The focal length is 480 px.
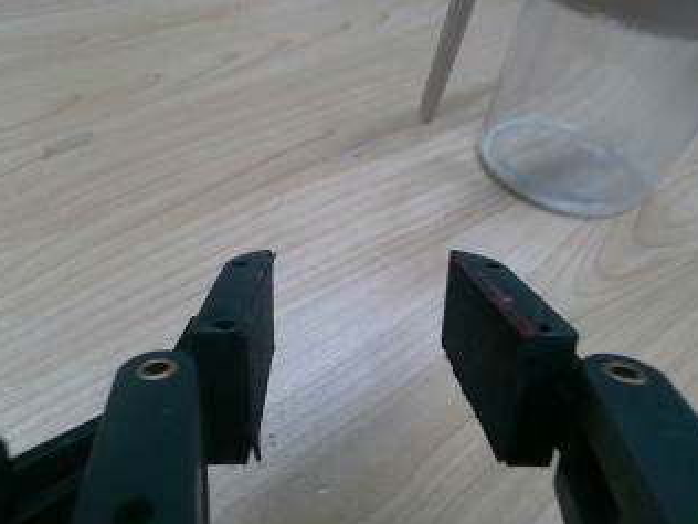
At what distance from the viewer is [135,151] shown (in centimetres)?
20.6

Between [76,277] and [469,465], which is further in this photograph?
[76,277]

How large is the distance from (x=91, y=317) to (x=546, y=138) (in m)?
0.18

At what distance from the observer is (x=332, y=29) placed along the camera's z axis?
309mm

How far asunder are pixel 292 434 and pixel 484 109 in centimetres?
20.1

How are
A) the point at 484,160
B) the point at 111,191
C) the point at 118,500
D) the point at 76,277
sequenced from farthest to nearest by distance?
the point at 484,160 → the point at 111,191 → the point at 76,277 → the point at 118,500

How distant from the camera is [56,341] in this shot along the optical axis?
14.1 centimetres

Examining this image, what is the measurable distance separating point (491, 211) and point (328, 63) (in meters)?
0.14

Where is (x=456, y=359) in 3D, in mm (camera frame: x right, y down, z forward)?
(22, 20, 101)

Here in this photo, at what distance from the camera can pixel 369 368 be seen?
0.489 ft

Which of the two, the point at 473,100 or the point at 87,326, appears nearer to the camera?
the point at 87,326

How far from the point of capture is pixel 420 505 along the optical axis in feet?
0.41

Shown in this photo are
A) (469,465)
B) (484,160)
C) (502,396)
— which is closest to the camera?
(502,396)

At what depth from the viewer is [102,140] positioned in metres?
0.21

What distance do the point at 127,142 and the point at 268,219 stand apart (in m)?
0.08

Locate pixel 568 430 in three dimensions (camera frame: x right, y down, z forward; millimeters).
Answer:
(32, 25, 73)

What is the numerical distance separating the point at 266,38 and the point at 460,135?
5.52 inches

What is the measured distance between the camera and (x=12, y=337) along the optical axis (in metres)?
0.14

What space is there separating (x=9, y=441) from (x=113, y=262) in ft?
0.22

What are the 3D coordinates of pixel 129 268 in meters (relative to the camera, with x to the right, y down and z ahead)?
(-0.078, 0.002, 0.164)

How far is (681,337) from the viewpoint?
0.562 feet

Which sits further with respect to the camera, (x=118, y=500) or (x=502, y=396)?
(x=502, y=396)

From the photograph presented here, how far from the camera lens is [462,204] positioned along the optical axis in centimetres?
20.6
